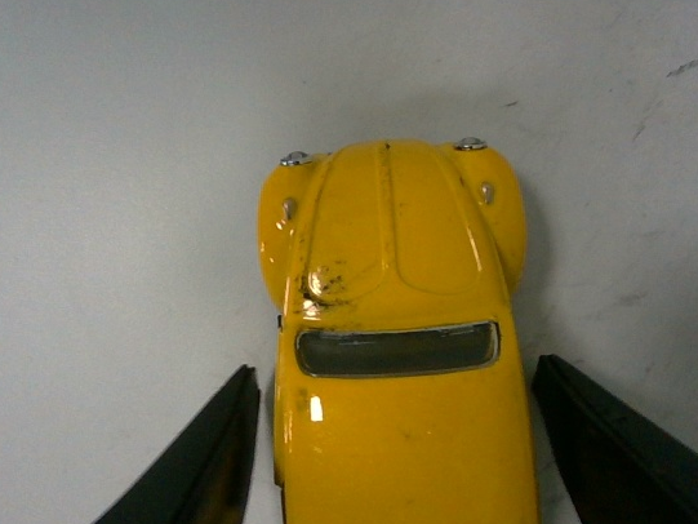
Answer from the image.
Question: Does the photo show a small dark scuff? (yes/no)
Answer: yes

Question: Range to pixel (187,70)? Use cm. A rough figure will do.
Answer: Somewhere near 11 cm.

